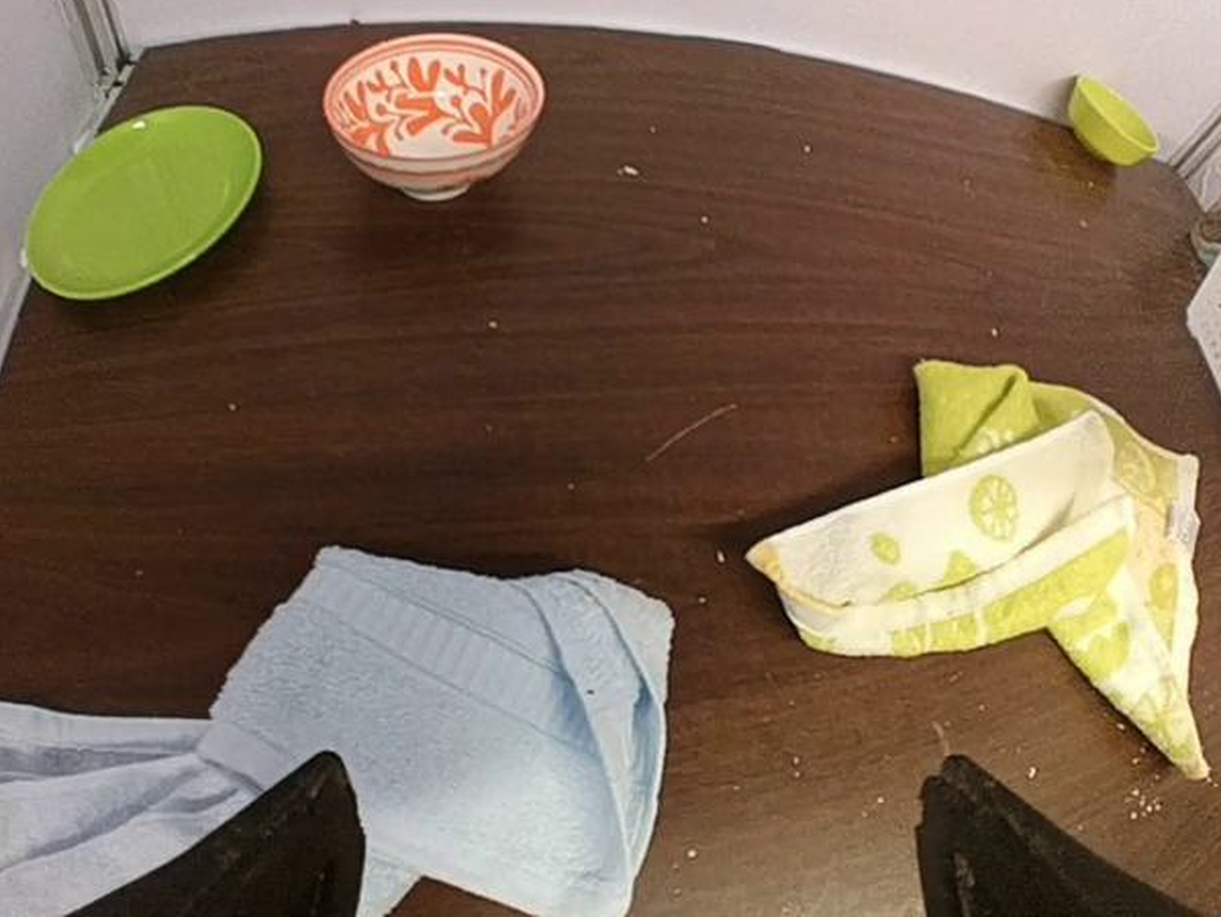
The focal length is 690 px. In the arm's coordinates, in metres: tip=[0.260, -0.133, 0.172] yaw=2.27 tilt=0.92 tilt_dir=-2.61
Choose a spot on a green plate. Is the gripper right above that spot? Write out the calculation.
Green plate: at (164, 182)
Spot straight below the gripper: (557, 788)
Gap right in the picture ≈ -0.248 m
Gap up in the picture ≈ 0.285 m
Picture right, in the arm's axes = (cos(yaw), sin(yaw)) = (cos(2.27), sin(2.27)) = (-0.644, 0.765)
Picture up, in the arm's axes = (-sin(yaw), cos(yaw)) = (-0.765, -0.644)
Move = gap right × picture right + gap up × picture up = -0.248 × (-0.644, 0.765) + 0.285 × (-0.765, -0.644) = (-0.058, -0.373) m
Target = tip + move = (0.260, -0.133) + (-0.058, -0.373) = (0.202, -0.506) m
Length of the move = √((-0.058)² + (-0.373)²) = 0.377 m
Lined up (within 0.02 m)? 0.377 ≥ 0.02, so no
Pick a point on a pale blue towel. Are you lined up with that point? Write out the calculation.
Pale blue towel: at (486, 707)
Spot straight below the gripper: (557, 788)
Gap right in the picture ≈ -0.024 m
Gap up in the picture ≈ 0.026 m
Picture right, in the arm's axes = (cos(yaw), sin(yaw)) = (cos(2.27), sin(2.27)) = (-0.644, 0.765)
Picture up, in the arm's axes = (-sin(yaw), cos(yaw)) = (-0.765, -0.644)
Move = gap right × picture right + gap up × picture up = -0.024 × (-0.644, 0.765) + 0.026 × (-0.765, -0.644) = (-0.004, -0.035) m
Target = tip + move = (0.260, -0.133) + (-0.004, -0.035) = (0.256, -0.168) m
Length of the move = √((-0.004)² + (-0.035)²) = 0.035 m
Lined up (within 0.02 m)? 0.035 ≥ 0.02, so no
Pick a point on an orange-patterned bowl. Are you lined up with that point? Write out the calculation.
Orange-patterned bowl: at (427, 111)
Spot straight below the gripper: (557, 788)
Gap right in the picture ≈ -0.095 m
Gap up in the picture ≈ 0.340 m
Picture right, in the arm's axes = (cos(yaw), sin(yaw)) = (cos(2.27), sin(2.27)) = (-0.644, 0.765)
Picture up, in the arm's axes = (-sin(yaw), cos(yaw)) = (-0.765, -0.644)
Move = gap right × picture right + gap up × picture up = -0.095 × (-0.644, 0.765) + 0.340 × (-0.765, -0.644) = (-0.199, -0.292) m
Target = tip + move = (0.260, -0.133) + (-0.199, -0.292) = (0.061, -0.425) m
Length of the move = √((-0.199)² + (-0.292)²) = 0.353 m
Lined up (within 0.02 m)? 0.353 ≥ 0.02, so no
